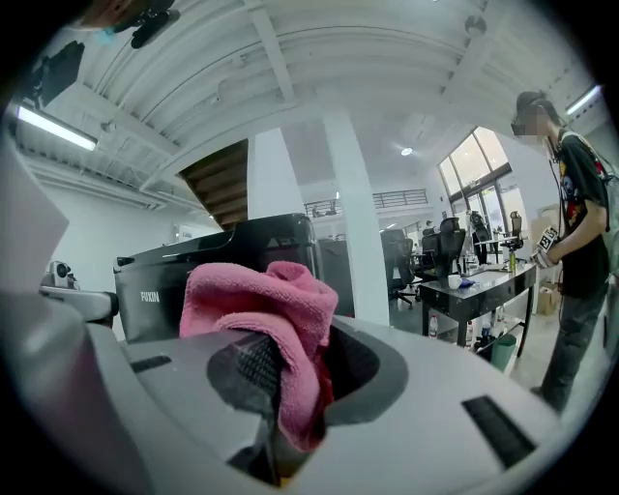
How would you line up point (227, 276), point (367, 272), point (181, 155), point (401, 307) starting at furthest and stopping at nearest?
point (401, 307), point (181, 155), point (367, 272), point (227, 276)

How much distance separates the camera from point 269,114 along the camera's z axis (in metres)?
1.185

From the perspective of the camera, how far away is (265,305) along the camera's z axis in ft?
0.279

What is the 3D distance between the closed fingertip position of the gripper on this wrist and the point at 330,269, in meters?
1.338

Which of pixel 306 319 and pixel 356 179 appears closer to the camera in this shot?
pixel 306 319

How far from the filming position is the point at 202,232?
354.6 centimetres

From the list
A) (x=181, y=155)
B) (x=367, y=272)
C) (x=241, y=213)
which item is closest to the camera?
(x=367, y=272)

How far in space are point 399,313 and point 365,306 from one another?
1349mm

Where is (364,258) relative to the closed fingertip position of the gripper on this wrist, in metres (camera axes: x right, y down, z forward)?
(0.384, 0.042, 0.819)

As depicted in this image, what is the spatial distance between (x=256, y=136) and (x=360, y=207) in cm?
148.5

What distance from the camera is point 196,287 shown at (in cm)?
7.8

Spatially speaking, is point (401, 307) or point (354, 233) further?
point (401, 307)

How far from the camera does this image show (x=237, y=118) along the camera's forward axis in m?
1.225

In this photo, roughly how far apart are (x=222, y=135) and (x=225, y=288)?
1990 mm

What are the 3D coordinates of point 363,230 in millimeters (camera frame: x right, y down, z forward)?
(375, -91, 938)

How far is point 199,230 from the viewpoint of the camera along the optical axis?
3456 millimetres

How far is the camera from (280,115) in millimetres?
1221

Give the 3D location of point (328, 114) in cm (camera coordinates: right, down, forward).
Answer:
(19.1, -116.0, 104.9)

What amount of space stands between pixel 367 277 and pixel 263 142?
6.513 feet

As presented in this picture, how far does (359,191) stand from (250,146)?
134.1 cm

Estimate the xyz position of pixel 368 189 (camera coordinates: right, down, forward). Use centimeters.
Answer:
(43.5, -38.1, 94.8)

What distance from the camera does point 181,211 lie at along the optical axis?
292.0 centimetres

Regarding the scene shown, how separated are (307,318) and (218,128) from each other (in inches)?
82.37

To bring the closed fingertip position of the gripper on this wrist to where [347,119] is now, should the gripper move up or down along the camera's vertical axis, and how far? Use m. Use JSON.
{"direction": "up", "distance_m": 1.133}

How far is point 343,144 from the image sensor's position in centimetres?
100.3

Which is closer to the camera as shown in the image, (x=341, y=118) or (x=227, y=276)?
(x=227, y=276)

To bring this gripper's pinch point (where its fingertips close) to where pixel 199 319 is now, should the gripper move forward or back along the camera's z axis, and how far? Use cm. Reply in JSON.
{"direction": "back", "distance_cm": 2.5}
